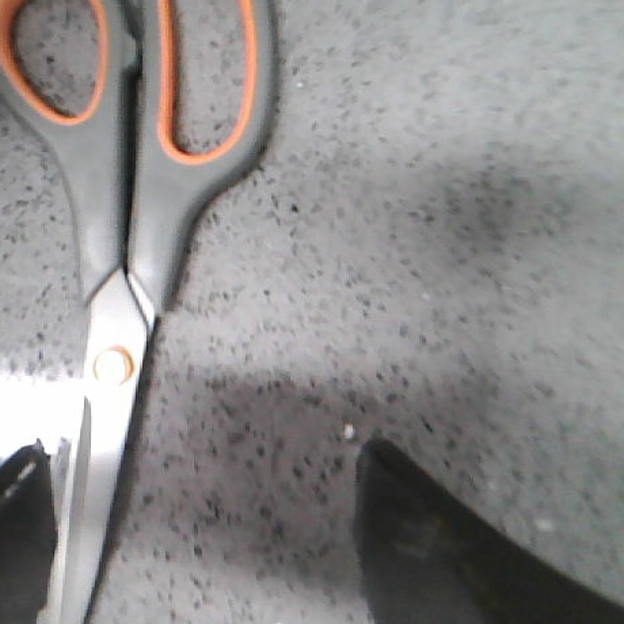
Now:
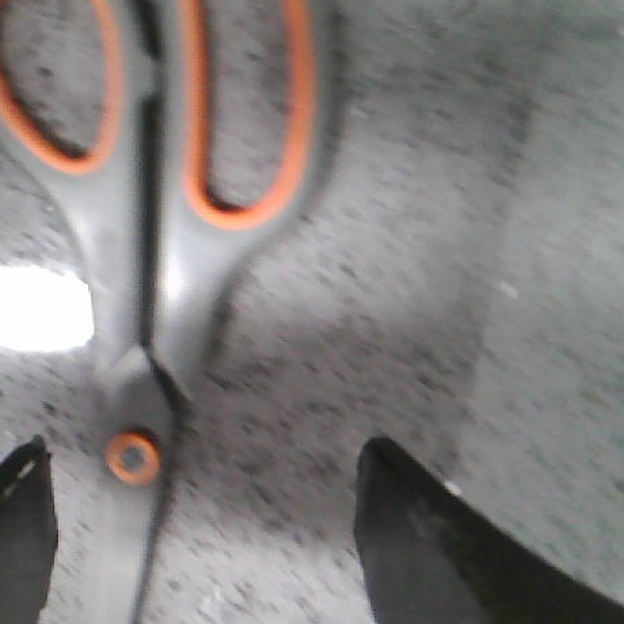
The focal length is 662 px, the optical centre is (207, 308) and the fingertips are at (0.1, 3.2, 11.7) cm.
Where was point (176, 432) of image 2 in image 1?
[150, 352]
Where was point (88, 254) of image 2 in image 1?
[77, 194]
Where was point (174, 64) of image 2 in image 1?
[151, 40]
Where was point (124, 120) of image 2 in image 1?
[110, 82]
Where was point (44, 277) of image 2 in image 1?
[39, 221]
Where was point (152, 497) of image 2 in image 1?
[128, 398]
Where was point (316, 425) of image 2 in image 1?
[273, 343]
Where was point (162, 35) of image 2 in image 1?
[143, 25]
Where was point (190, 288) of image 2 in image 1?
[160, 218]
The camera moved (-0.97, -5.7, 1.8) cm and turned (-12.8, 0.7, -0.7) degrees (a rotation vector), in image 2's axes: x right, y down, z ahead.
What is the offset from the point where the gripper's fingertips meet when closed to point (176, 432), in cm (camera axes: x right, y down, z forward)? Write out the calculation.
Match in image 1: (150, 352)
Lens distortion: small
With the camera's turn undone = (150, 352) rotated by (12.8, -0.7, 0.7) degrees = (142, 202)
Shift in y = 202 - 432 = -230 px
Pixels from centre = 202 - 308 = -106 px
Depth = (focal length · move down - pixels from centre · move ahead) / shift = (662 · (-5.7) - (-106) · 1.8) / (-230) = (-3773.4 - (-190.8)) / (-230) = -3582.6 / (-230) = 15.6 cm
Right of the camera = (x - centre x) · depth / focal length = (176 - 207) · 15.6 / 662 = -0.7 cm
Down from the camera = (y - centre y) · depth / focal length = (432 - 308) · 15.6 / 662 = 2.9 cm
From the fingertips = (right, down, depth) - fingertips = (-0.7, 2.9, 15.6) - (0.1, 3.2, 11.7) = (-0.8, -0.3, 3.9) cm
Would closing now pinch that exact spot? no
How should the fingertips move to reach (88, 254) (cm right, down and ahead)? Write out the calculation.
Match in image 1: (77, 194)
Lens distortion: small
With the camera's turn undone = (77, 194) rotated by (12.8, -0.7, 0.7) degrees = (62, 31)
Shift in y = 31 - 254 = -223 px
Pixels from centre = 31 - 308 = -277 px
Depth = (focal length · move down - pixels from centre · move ahead) / shift = (662 · (-5.7) - (-277) · 1.8) / (-223) = (-3773.4 - (-498.6)) / (-223) = -3274.8 / (-223) = 14.7 cm
Right of the camera = (x - centre x) · depth / focal length = (88 - 207) · 14.7 / 662 = -2.6 cm
Down from the camera = (y - centre y) · depth / focal length = (254 - 308) · 14.7 / 662 = -1.2 cm
From the fingertips = (right, down, depth) - fingertips = (-2.6, -1.2, 14.7) - (0.1, 3.2, 11.7) = (-2.7, -4.4, 3.0) cm
Would closing now pinch that exact spot? no
